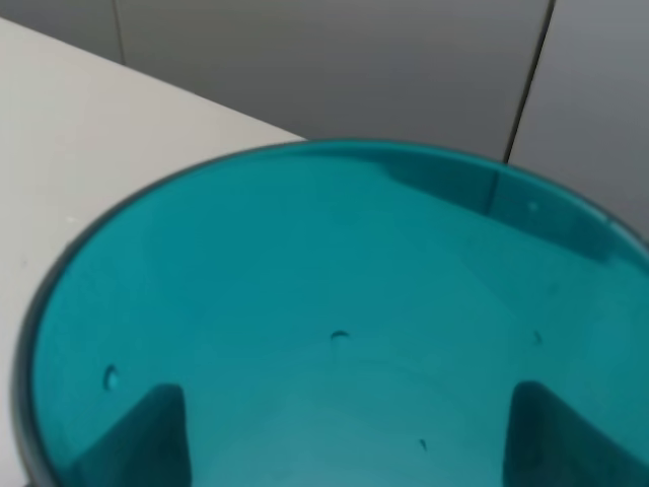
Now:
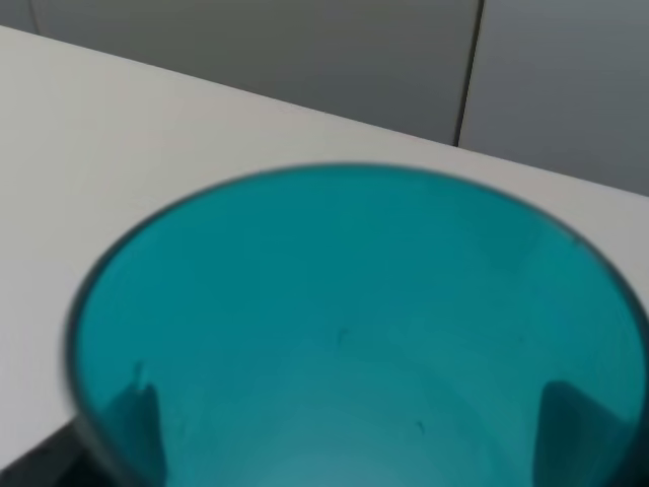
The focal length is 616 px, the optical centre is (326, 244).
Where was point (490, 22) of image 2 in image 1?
[531, 93]
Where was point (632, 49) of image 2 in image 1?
out of view
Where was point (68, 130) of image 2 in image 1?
[162, 171]
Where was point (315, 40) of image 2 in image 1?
[372, 88]
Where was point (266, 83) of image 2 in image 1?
[322, 119]
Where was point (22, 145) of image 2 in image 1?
[124, 183]
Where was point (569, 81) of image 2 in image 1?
[597, 151]
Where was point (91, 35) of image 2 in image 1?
[168, 59]
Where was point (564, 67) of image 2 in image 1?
[594, 139]
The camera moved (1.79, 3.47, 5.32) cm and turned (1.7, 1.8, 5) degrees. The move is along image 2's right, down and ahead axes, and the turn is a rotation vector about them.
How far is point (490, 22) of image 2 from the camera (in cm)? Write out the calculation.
Match in image 1: (531, 93)
Lens distortion: small
Without the rotation = (531, 93) rotated by (-1.7, -1.8, -5) degrees = (496, 97)
Shift in y = 97 - 22 = 75 px
Pixels from centre = 97 - 244 = -147 px
Depth = (focal length * move down - pixels from centre * move ahead) / shift = (616 * 3.47 - (-147) * 5.32) / 75 = (2137.52 - (-782.04)) / 75 = 2919.56 / 75 = 38.9 cm
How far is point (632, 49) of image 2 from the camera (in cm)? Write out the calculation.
Match in image 1: out of view, so can't triangulate
Estimated depth ≈ 36.7 cm
